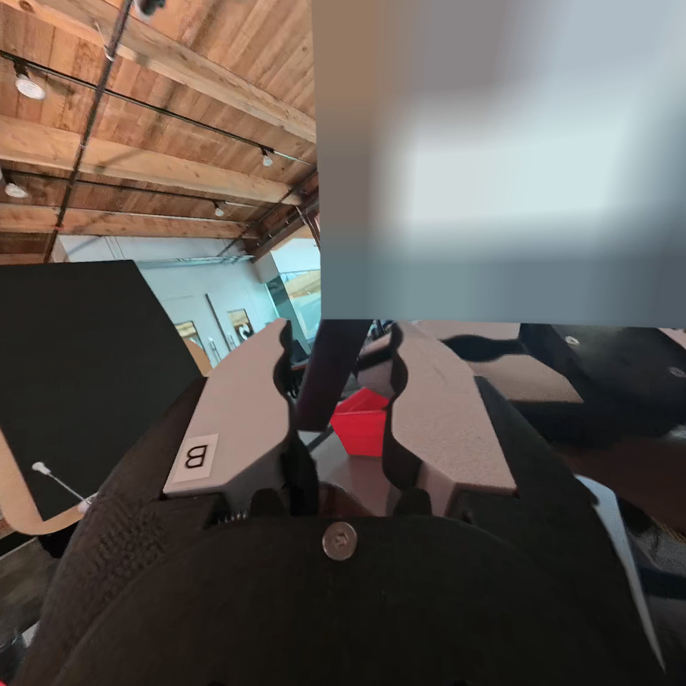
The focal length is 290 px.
The estimated depth of the red bin near (362, 427) from the camera is 562 mm.
The camera sees the surface at (486, 361) at a depth of 130 mm.
The distance from the camera to the hub near (326, 371) is 135 mm.
